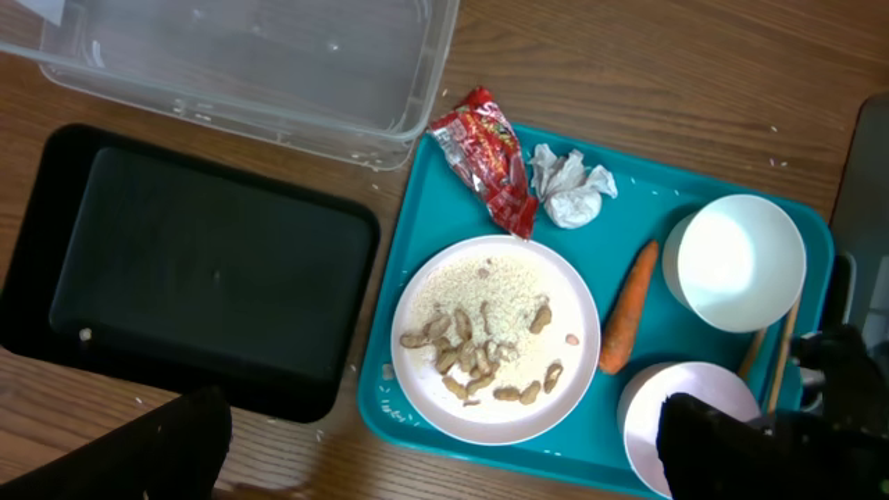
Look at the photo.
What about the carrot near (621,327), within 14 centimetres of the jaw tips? no
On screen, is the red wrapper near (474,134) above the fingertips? yes
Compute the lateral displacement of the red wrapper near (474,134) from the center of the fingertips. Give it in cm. right by 2.4 centimetres
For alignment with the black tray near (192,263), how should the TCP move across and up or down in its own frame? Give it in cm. left by 22.3 centimetres, down by 11.1 centimetres
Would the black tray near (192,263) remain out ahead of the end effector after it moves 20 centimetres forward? yes
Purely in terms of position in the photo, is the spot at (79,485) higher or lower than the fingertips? lower
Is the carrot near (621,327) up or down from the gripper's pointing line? down
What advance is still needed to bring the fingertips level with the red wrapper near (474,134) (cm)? 32.3 centimetres
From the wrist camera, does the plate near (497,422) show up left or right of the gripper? right
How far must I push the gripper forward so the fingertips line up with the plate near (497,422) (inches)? 9.0 inches
